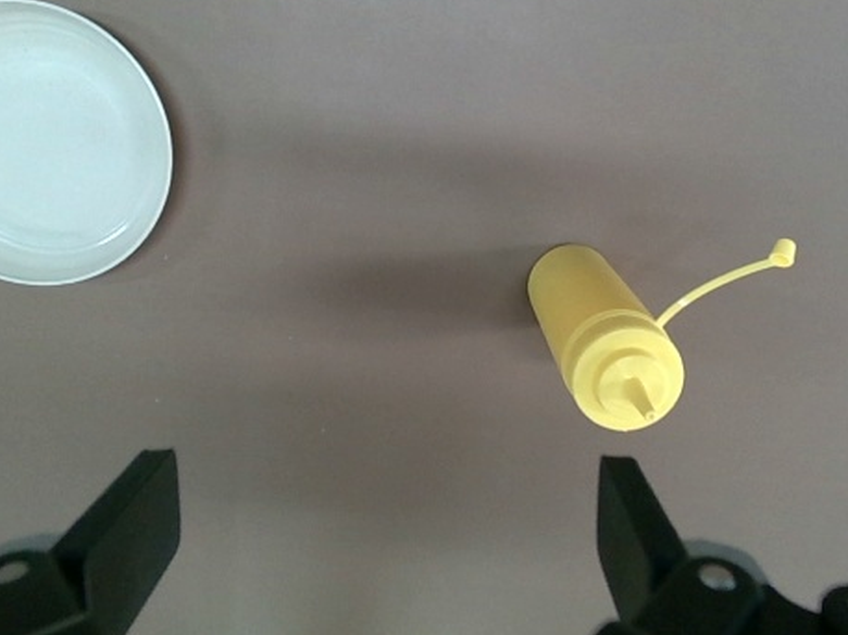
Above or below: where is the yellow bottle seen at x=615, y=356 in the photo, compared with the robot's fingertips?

above

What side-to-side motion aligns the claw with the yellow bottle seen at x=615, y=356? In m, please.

right 0.107 m

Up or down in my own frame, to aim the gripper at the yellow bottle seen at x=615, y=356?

down

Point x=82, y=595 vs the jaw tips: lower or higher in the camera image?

lower

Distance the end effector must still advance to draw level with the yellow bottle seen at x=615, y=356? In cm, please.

~21.7 cm

